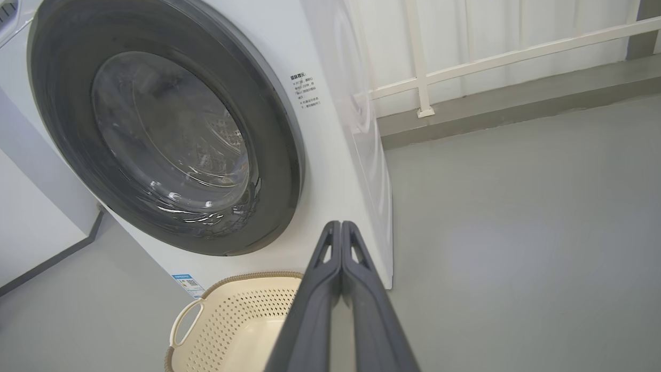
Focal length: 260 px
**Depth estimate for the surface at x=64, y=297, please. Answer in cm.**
Depth: 102.6 cm.

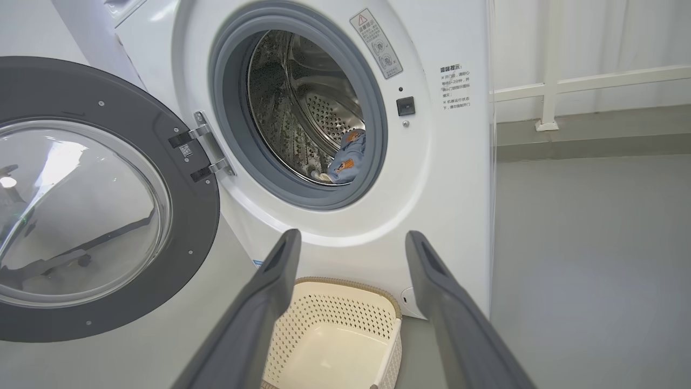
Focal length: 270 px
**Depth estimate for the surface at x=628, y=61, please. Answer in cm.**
Depth: 77.9 cm.

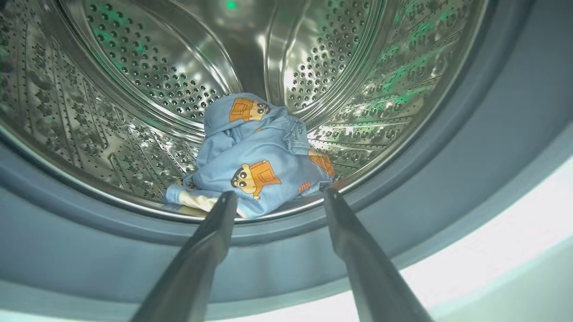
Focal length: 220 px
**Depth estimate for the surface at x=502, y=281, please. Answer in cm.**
Depth: 15.7 cm.

